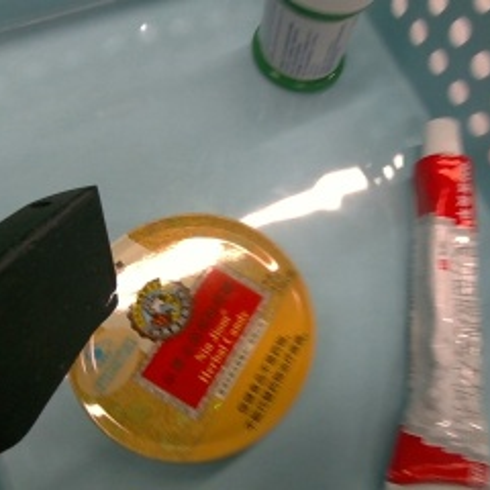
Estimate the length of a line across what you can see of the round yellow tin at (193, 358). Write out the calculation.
True span ≈ 6.9 cm
Edges: (160, 458), (238, 223)
Span in pixels = √((238 - 160)² + (458 - 223)²) = 248 px
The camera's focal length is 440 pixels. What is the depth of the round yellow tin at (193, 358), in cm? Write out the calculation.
Distance from the camera = focal length · true span / span in pixels = 440 · 6.9 / 248 = 12.2 cm
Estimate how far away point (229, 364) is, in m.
0.126
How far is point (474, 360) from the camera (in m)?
0.142
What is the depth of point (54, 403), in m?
0.138
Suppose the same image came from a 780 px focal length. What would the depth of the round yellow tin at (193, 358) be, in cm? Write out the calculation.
Distance from the camera = focal length · true span / span in pixels = 780 · 6.9 / 248 = 21.7 cm
